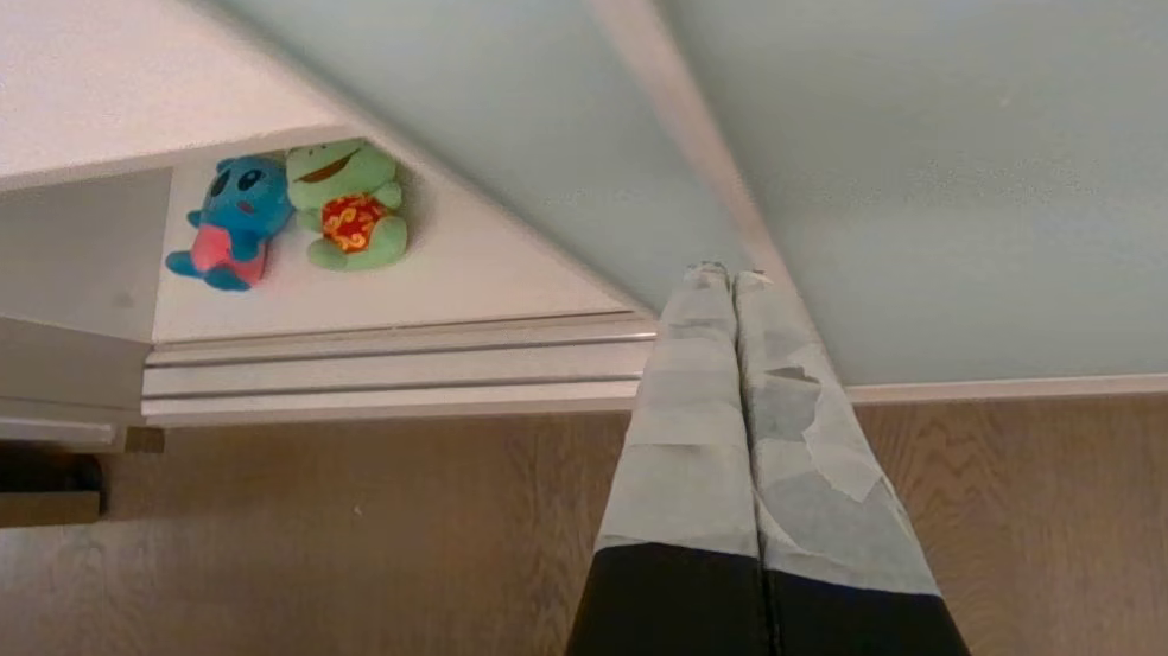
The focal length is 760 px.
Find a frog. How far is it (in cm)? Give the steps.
Location: (349, 179)
Edge pixels: (297, 211), (401, 199)
Span in the image = √((401 − 297)² + (211 − 199)²) = 105 px
Actual span ≈ 12.6 cm
Depth = focal length × actual span / span in the image = 760 × 12.6 / 105 = 91.2 cm
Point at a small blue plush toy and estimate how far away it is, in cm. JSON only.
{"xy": [239, 221], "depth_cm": 91.2}
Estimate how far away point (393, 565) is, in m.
0.956
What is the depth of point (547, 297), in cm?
88.2
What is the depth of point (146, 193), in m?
1.018
